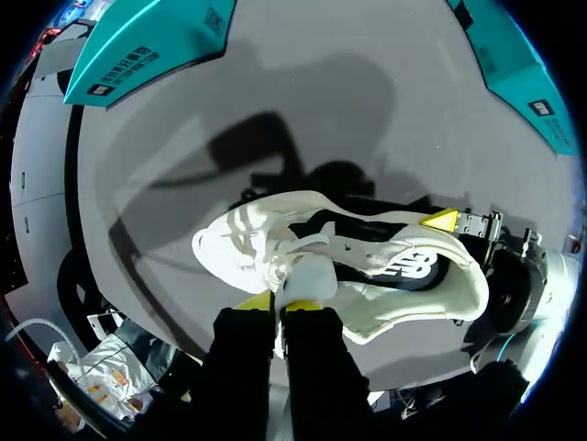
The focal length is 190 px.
Prompt: Measure the straight-line distance from the surface at 427,155 to the surface at 440,281. Reply in plain English.
Response: In the real scene, the surface at 427,155 and the surface at 440,281 are separated by 14.0 cm, point to point.

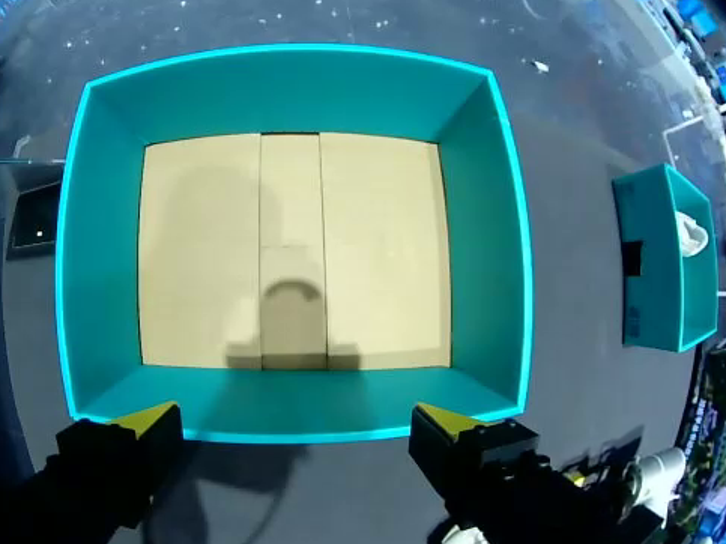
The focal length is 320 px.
Prompt: Measure the straight-line distance from the surface at 260,341 to the surface at 133,149. Reply in plain English.
Response: In the real scene, the surface at 260,341 and the surface at 133,149 are separated by 26.4 cm, point to point.

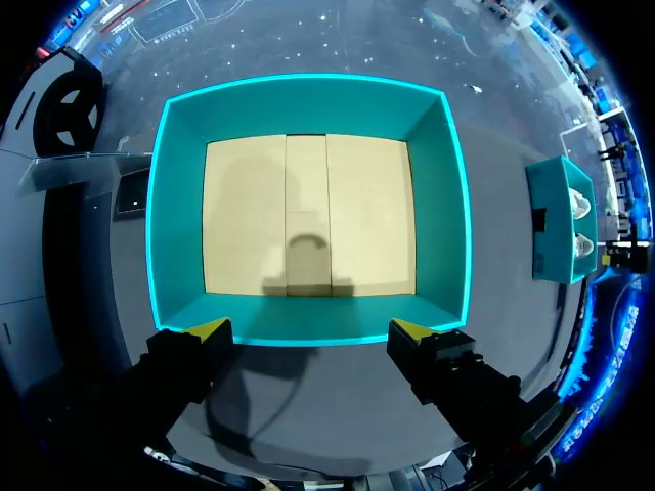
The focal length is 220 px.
Prompt: Measure the straight-line distance from the surface at 372,141 to the surface at 489,332. Reply in plain English.
Response: In the real scene, the surface at 372,141 and the surface at 489,332 are separated by 48.5 cm, point to point.

